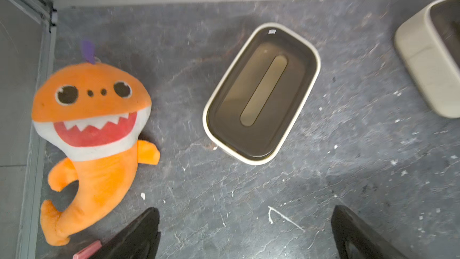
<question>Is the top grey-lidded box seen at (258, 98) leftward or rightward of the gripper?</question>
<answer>Right</answer>
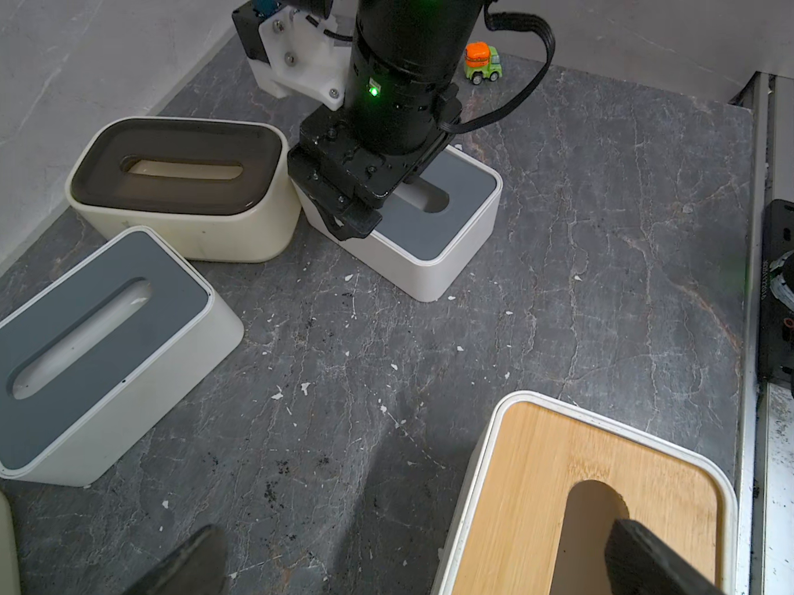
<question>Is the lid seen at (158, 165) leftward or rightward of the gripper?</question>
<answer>Left</answer>
